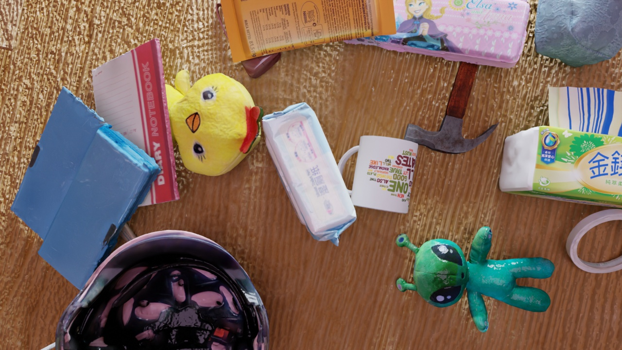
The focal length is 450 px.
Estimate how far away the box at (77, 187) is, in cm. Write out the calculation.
Opposite edges: (128, 139), (38, 254)
Actual span ≈ 19.5 cm
Span in pixels = sqrt((128 - 38)^2 + (254 - 139)^2) = 146 px
Depth = focal length * actual span / span in pixels = 450 * 19.5 / 146 = 60.1 cm
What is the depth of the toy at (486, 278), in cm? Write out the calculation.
Opposite edges: (398, 235), (546, 310)
Actual span ≈ 21.4 cm
Span in pixels = sqrt((546 - 398)^2 + (310 - 235)^2) = 166 px
Depth = focal length * actual span / span in pixels = 450 * 21.4 / 166 = 58.0 cm
